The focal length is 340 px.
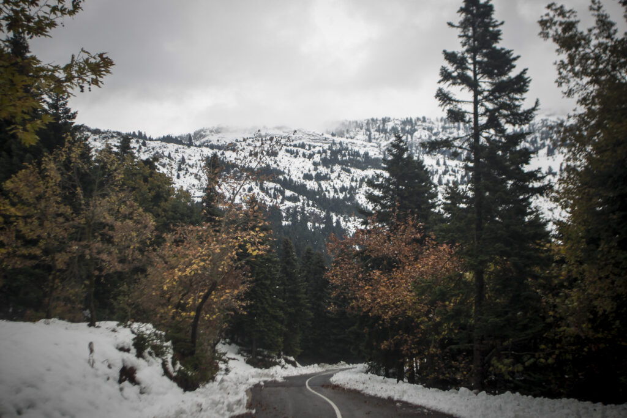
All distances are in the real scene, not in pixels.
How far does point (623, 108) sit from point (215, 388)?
54.8 ft

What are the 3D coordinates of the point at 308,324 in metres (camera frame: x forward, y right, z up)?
(49.41, -0.67, -16.83)

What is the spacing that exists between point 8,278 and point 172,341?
1491 cm

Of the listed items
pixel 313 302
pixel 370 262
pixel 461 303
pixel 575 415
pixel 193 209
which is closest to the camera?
pixel 575 415

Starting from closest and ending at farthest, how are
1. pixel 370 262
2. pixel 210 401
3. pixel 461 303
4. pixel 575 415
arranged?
pixel 575 415 < pixel 210 401 < pixel 461 303 < pixel 370 262

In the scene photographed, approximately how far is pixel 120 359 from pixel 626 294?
43.8 feet

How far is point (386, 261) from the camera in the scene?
21.6m

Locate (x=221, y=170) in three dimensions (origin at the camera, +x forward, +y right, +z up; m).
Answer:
(14.43, -3.91, 1.64)

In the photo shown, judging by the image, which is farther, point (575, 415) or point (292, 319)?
point (292, 319)

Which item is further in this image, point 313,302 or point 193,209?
point 313,302

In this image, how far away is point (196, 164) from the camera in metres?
15.1

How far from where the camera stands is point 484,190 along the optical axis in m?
13.1

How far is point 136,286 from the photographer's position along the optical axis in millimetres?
19859

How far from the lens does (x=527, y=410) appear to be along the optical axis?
9.30 m

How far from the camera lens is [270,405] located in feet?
43.3

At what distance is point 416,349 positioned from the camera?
18.0 metres

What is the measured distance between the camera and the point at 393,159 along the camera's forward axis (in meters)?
27.9

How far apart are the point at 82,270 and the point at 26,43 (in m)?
20.6

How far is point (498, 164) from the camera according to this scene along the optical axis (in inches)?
526

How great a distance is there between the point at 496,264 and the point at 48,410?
13.5m

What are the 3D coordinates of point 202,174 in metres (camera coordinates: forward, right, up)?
(15.16, -4.96, 1.56)

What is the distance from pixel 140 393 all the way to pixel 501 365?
11508 millimetres

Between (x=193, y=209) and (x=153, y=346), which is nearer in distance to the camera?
(x=153, y=346)
